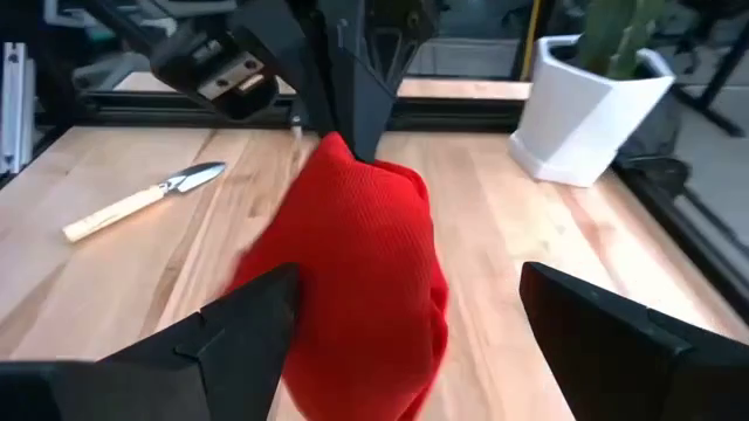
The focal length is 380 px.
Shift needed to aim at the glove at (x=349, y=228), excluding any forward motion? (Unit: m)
left: 0.019 meters; up: 0.014 meters
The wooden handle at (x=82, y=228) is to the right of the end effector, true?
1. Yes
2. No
2
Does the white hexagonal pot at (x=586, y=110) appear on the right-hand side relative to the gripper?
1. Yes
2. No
1
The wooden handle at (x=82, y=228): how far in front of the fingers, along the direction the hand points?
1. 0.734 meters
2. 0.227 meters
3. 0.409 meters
2
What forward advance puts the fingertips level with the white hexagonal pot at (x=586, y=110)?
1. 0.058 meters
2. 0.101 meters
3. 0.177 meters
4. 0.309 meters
4
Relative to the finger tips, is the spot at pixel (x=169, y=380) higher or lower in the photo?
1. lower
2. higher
1
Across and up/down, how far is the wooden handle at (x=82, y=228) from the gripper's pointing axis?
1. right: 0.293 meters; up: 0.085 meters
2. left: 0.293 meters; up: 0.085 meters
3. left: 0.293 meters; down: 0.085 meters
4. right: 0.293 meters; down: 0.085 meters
3
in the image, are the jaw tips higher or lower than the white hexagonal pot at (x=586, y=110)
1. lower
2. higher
1
